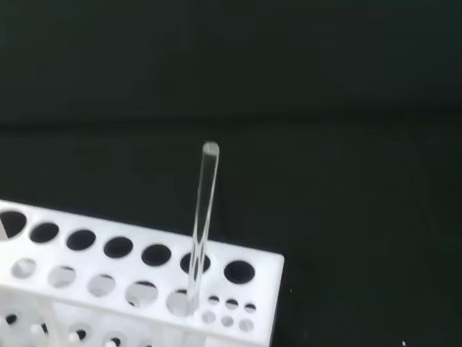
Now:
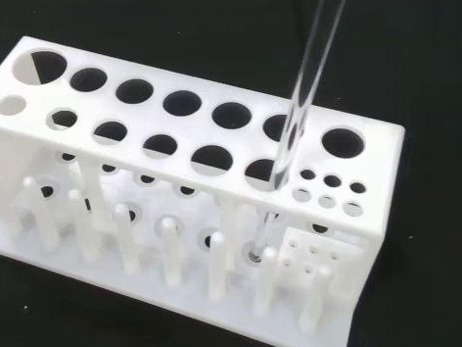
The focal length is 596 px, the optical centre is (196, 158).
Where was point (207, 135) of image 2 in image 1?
[137, 273]
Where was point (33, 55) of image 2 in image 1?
[0, 214]
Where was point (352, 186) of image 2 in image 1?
[246, 307]
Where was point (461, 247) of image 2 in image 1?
[343, 340]
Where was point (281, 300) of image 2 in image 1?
out of view
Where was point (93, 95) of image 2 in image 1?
[48, 246]
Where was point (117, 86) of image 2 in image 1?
[67, 237]
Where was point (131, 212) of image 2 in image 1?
[82, 332]
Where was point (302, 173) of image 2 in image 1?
[210, 298]
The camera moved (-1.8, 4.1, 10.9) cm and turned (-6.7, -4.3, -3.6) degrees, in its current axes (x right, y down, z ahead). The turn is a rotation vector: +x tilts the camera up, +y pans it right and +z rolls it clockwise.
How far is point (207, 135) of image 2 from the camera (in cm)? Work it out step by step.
In image 1: (137, 273)
Lens distortion: small
Without the rotation = (137, 273) rotated by (6.7, 4.3, 3.6) degrees = (178, 199)
Parallax in y = 199 − 135 = 64 px
Pixels from centre = 199 − 158 = 41 px
Depth = (focal length × move down − pixels from centre × move ahead) / parallax = (596 × 4.1 − 41 × 10.9) / 64 = (2443.6 − 446.9) / 64 = 1996.7 / 64 = 31.2 cm
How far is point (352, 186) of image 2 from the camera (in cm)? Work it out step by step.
In image 1: (246, 307)
Lens distortion: small
Without the rotation = (246, 307) rotated by (6.7, 4.3, 3.6) degrees = (283, 240)
Parallax in x = 283 − 352 = -69 px
Pixels from centre = 283 − 196 = 87 px
Depth = (focal length × move right − pixels from centre × move ahead) / parallax = (596 × (-1.8) − 87 × 10.9) / (-69) = (-1072.8 − 948.3) / (-69) = -2021.1 / (-69) = 29.3 cm
